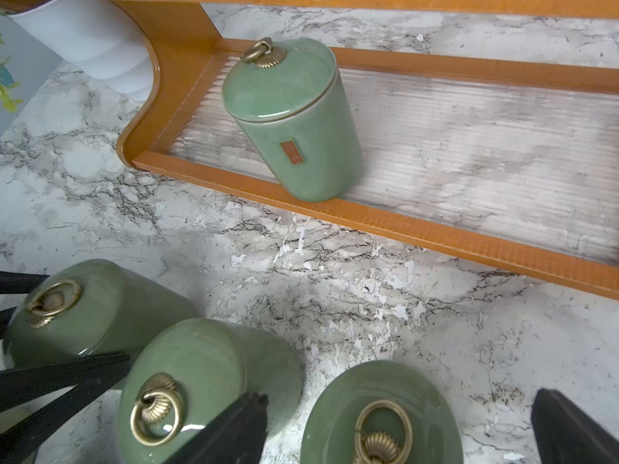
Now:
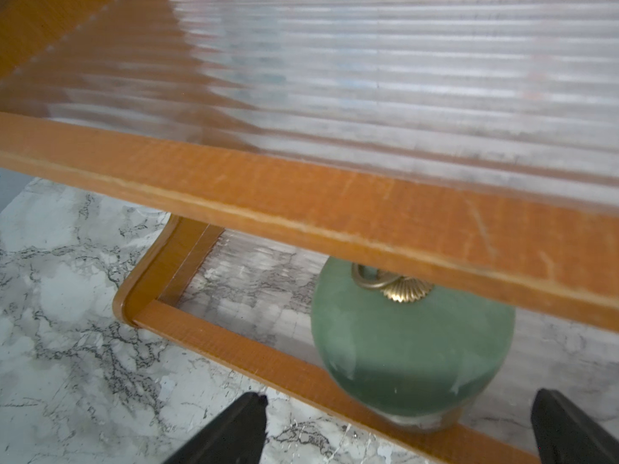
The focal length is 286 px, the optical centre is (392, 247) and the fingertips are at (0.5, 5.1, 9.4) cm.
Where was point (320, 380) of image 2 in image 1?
[257, 184]
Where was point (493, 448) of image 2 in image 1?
[357, 207]
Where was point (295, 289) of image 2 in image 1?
[248, 145]
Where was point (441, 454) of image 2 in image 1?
[325, 211]
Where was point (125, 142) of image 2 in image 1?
out of view
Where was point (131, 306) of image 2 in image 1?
[129, 151]
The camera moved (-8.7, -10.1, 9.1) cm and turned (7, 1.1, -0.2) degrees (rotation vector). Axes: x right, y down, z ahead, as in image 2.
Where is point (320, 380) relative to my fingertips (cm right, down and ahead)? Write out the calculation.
Match in image 1: (257, 184)
Lens distortion: small, but non-square pixels can throw off triangulation
Estimated depth ≈ 18.1 cm
Right of the camera ≈ -4.6 cm
Down from the camera ≈ 7.9 cm
From the fingertips = (right, down, depth) - fingertips = (-4.6, 7.9, 18.1) - (0.5, 5.1, 9.4) = (-5.1, 2.8, 8.7) cm
Between the fingers? no
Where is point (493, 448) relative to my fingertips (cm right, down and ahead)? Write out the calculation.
Match in image 1: (357, 207)
Lens distortion: small, but non-square pixels can throw off triangulation
Estimated depth ≈ 15.3 cm
Right of the camera ≈ 5.4 cm
Down from the camera ≈ 10.0 cm
From the fingertips = (right, down, depth) - fingertips = (5.4, 10.0, 15.3) - (0.5, 5.1, 9.4) = (4.9, 4.9, 5.9) cm
Between the fingers? no
